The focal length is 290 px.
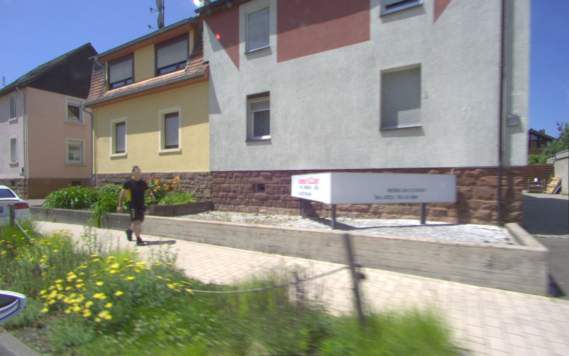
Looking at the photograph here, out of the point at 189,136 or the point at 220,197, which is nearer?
the point at 220,197

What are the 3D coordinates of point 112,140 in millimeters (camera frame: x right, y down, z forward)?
(-8167, -1963, 13798)

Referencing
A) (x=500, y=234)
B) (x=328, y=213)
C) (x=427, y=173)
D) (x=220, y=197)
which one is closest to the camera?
(x=500, y=234)

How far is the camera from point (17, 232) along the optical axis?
5735 mm

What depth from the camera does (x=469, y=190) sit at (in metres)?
6.46

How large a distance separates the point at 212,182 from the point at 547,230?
949 centimetres

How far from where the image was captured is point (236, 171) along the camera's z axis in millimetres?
9833

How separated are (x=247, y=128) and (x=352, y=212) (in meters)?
4.35

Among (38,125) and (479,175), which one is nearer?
(479,175)

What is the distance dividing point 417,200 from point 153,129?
10629 millimetres

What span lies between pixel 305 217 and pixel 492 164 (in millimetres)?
4534

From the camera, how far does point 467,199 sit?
646 cm

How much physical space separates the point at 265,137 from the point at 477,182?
599cm

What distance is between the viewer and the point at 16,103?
2035 cm

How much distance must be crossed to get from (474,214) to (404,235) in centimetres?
230

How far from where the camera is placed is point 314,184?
6710 mm

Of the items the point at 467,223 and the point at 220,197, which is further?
the point at 220,197

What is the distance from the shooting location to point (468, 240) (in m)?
4.94

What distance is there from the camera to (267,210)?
30.3 ft

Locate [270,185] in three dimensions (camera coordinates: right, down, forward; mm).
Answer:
(-447, 63, 9185)

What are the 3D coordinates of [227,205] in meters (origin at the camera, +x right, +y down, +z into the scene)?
(-1.99, 0.74, 10.08)

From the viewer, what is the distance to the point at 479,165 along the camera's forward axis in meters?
6.35

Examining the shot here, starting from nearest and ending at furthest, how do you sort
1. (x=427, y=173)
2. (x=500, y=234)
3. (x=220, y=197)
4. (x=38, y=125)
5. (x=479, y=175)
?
(x=500, y=234) < (x=479, y=175) < (x=427, y=173) < (x=220, y=197) < (x=38, y=125)
